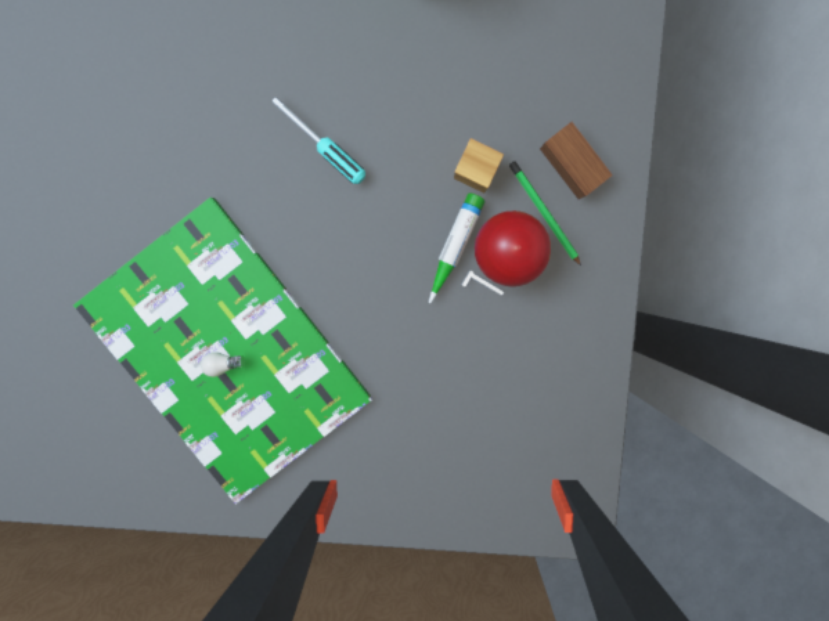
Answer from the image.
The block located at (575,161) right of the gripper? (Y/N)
Y
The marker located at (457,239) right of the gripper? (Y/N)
Y
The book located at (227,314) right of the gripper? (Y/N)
N
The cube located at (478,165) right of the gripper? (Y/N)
Y
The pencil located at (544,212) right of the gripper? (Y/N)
Y
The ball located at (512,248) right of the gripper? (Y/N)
Y
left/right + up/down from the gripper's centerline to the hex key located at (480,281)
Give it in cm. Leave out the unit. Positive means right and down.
[3.5, -1.3]
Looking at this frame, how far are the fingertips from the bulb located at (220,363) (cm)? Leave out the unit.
33.8
